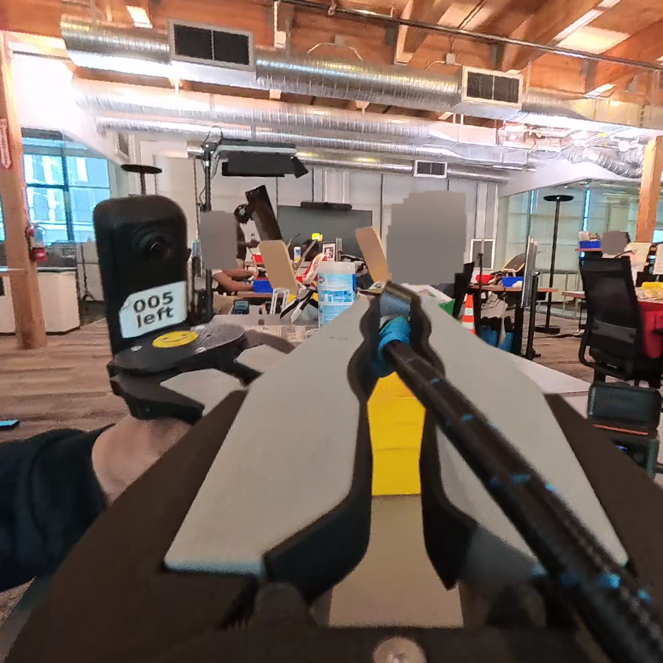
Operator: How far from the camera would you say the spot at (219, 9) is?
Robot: About 4.866 m.
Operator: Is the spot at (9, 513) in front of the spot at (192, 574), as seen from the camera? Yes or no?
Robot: No.
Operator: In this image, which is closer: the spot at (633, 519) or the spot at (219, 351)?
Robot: Closer: the spot at (633, 519)
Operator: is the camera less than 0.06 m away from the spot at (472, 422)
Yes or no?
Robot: No.
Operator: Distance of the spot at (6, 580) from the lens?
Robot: Roughly 0.315 m from the viewpoint.
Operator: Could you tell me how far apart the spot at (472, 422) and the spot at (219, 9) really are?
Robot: It's about 5.807 m.
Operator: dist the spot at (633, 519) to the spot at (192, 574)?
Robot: It comes to 0.064 m.
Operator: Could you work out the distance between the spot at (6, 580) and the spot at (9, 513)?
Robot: My estimate is 0.050 m.
